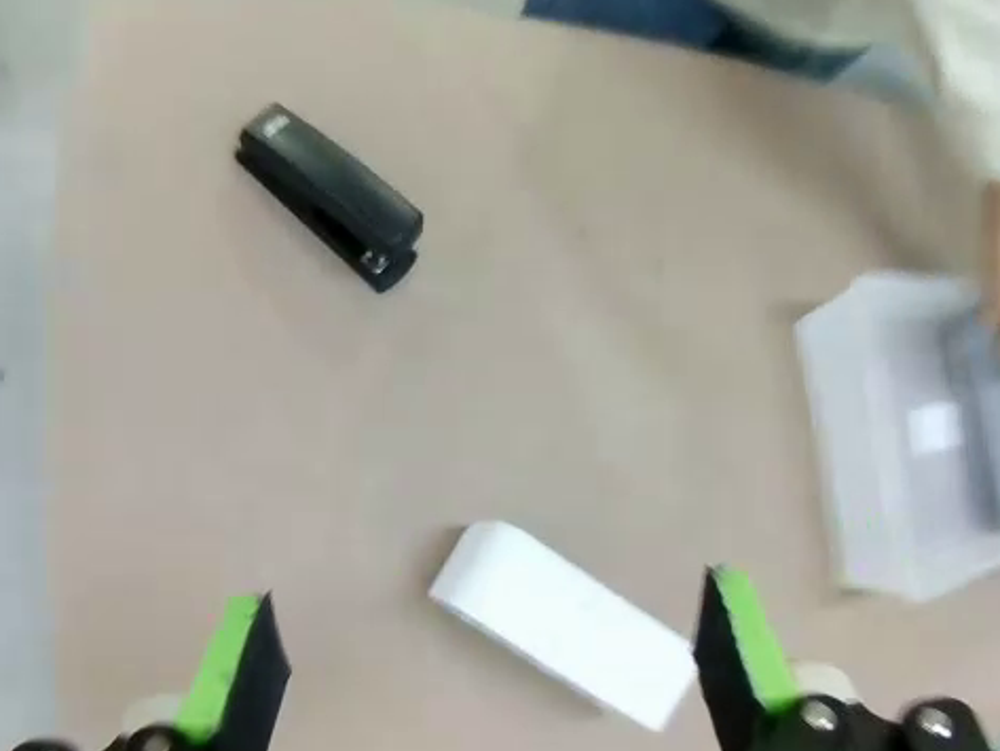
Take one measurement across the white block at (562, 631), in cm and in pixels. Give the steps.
Actual size ≈ 5.0 cm
Edges: (539, 670), (595, 580)
Size in the image = √((595 - 539)² + (670 - 580)²) = 106 px
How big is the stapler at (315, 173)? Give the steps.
Actual size ≈ 12.4 cm
Edges: (254, 116), (413, 265)
Size in the image = √((413 - 254)² + (265 - 116)²) = 218 px
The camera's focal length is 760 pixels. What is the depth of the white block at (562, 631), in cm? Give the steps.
Depth = focal length · actual size / size in the image = 760 · 5.0 / 106 = 35.8 cm
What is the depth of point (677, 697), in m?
0.35
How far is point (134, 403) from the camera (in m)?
0.39
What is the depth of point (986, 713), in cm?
49.9
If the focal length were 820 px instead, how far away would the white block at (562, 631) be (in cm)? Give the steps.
Depth = focal length · actual size / size in the image = 820 · 5.0 / 106 = 38.7 cm
